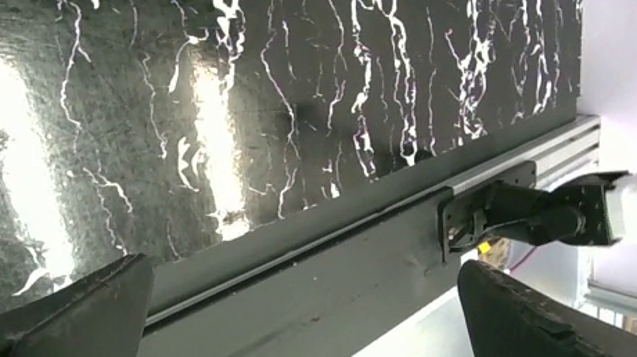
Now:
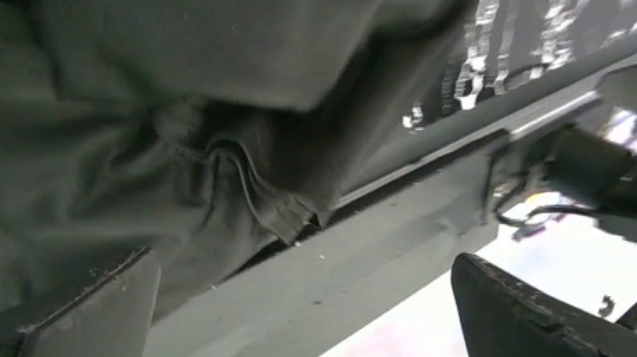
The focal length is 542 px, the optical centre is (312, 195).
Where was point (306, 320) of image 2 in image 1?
[309, 335]
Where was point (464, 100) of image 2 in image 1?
[408, 158]
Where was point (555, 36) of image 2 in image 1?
[470, 114]
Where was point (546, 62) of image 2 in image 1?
[467, 133]
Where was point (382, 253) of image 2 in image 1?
[364, 281]
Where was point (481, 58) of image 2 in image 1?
[413, 127]
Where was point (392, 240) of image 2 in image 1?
[370, 270]
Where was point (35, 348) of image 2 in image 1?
on the gripper
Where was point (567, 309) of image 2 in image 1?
on the gripper
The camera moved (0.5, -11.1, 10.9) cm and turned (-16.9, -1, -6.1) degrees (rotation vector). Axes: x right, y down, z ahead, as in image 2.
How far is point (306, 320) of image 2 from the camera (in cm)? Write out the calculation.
Match in image 1: (309, 335)
Lens distortion: small
With the camera's turn undone = (309, 335) rotated by (16.9, 1, 6.1) degrees = (312, 172)
Shift in y = 172 − 320 = -148 px
Pixels from centre = 172 − 195 = -23 px
Depth = (focal length × move down − pixels from centre × move ahead) ÷ shift = (542 × (-11.1) − (-23) × 10.9) ÷ (-148) = (-6016.2 − (-250.7)) ÷ (-148) = -5765.5 ÷ (-148) = 39.0 cm
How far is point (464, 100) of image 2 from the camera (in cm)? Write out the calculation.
Match in image 1: (408, 158)
Lens distortion: small
With the camera's turn undone = (408, 158) rotated by (16.9, 1, 6.1) degrees = (437, 1)
Shift in y = 1 − 100 = -99 px
Pixels from centre = 1 − 195 = -194 px
Depth = (focal length × move down − pixels from centre × move ahead) ÷ shift = (542 × (-11.1) − (-194) × 10.9) ÷ (-99) = (-6016.2 − (-2114.6)) ÷ (-99) = -3901.6 ÷ (-99) = 39.4 cm
